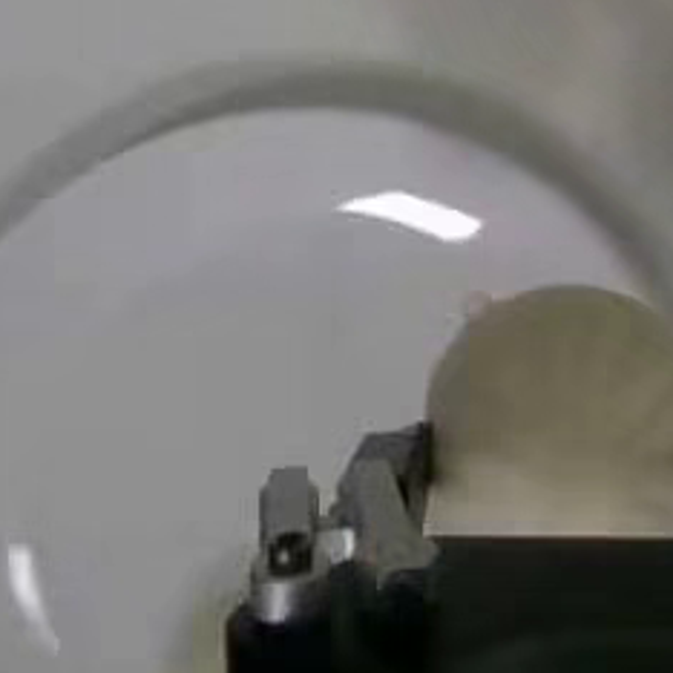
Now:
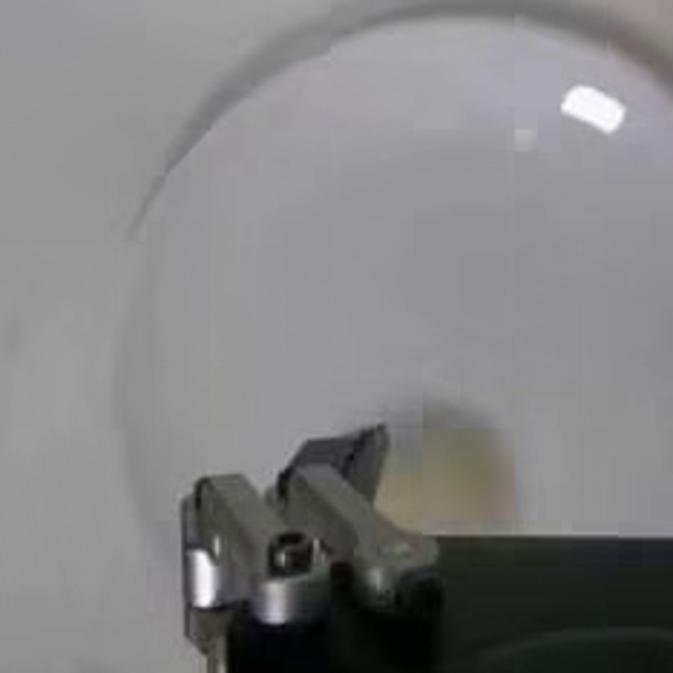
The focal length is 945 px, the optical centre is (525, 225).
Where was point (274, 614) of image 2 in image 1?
on the gripper
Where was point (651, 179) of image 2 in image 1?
[518, 282]
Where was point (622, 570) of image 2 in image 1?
on the gripper
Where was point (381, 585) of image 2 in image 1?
on the gripper
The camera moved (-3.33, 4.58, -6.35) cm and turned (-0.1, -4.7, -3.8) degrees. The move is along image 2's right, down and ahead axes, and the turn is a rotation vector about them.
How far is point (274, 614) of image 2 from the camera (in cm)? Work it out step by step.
Same point in image 1: it moves with the camera, so can't triangulate
Depth by eye ≈ 13.8 cm
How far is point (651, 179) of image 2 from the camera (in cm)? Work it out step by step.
Same point in image 1: (518, 282)
Lens distortion: small
Without the rotation = (518, 282) rotated by (0.1, 4.7, 3.8) degrees = (592, 282)
Shift in y = 282 - 179 = 103 px
Pixels from centre = 282 - 225 = 57 px
Depth = (focal length × move down - pixels from centre × move ahead) / shift = (945 × 4.58 - 57 × (-6.35)) / 103 = (4328.1 - (-361.95)) / 103 = 4690.05 / 103 = 45.5 cm
